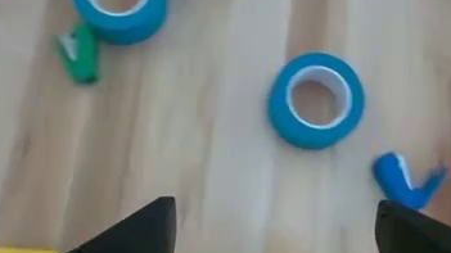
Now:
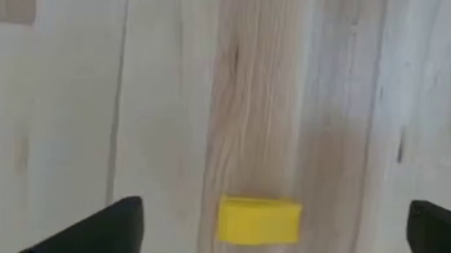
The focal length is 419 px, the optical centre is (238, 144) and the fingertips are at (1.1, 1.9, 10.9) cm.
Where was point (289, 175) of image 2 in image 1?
[56, 232]
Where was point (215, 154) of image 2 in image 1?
[4, 214]
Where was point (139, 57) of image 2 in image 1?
out of view
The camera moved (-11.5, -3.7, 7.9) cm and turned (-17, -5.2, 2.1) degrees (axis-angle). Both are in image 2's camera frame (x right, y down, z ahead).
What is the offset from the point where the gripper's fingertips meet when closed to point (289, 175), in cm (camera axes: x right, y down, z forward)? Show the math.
Match in image 1: (56, 232)
Lens distortion: small
With the camera's turn undone = (56, 232) rotated by (17, 5.2, -2.1) degrees = (104, 111)
Parallax in x = 104 - 289 = -185 px
Pixels from centre = 104 - 238 = -134 px
Depth = (focal length × move right - pixels from centre × move ahead) / parallax = (419 × (-11.5) - (-134) × 7.9) / (-185) = (-4818.5 - (-1058.6)) / (-185) = -3759.9 / (-185) = 20.3 cm
Right of the camera = (x - centre x) × depth / focal length = (289 - 238) × 20.3 / 419 = 2.5 cm
Down from the camera = (y - centre y) × depth / focal length = (175 - 144) × 20.3 / 419 = 1.5 cm
Offset = (right, down, depth) - fingertips = (2.5, 1.5, 20.3) - (1.1, 1.9, 10.9) = (1.4, -0.4, 9.4) cm
Would the fingertips close on that exact spot? no
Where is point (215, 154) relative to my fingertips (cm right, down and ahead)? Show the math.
Match in image 1: (4, 214)
Lens distortion: small
With the camera's turn undone = (4, 214) rotated by (17, 5.2, -2.1) degrees = (54, 96)
Parallax in x = 54 - 215 = -161 px
Pixels from centre = 54 - 238 = -184 px
Depth = (focal length × move right - pixels from centre × move ahead) / parallax = (419 × (-11.5) - (-184) × 7.9) / (-161) = (-4818.5 - (-1453.6)) / (-161) = -3364.9 / (-161) = 20.9 cm
Right of the camera = (x - centre x) × depth / focal length = (215 - 238) × 20.9 / 419 = -1.1 cm
Down from the camera = (y - centre y) × depth / focal length = (154 - 144) × 20.9 / 419 = 0.5 cm
Offset = (right, down, depth) - fingertips = (-1.1, 0.5, 20.9) - (1.1, 1.9, 10.9) = (-2.2, -1.4, 10.0) cm
Would the fingertips close on that exact spot? no
